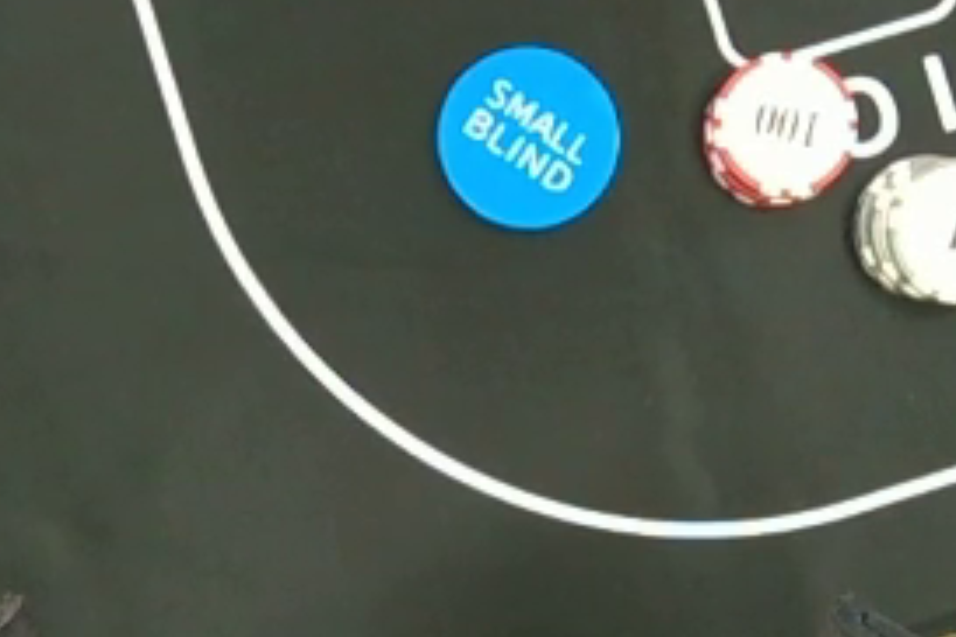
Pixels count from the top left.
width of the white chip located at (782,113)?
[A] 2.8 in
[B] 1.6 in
[B]
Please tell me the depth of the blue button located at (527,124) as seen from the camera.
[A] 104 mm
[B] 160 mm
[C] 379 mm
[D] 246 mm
[C]
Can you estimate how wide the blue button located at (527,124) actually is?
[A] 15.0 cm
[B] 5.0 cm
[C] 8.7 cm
[B]
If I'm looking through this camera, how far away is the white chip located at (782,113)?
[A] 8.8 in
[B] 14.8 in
[B]
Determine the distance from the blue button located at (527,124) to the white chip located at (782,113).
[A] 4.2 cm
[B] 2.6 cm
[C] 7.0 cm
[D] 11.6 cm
[C]
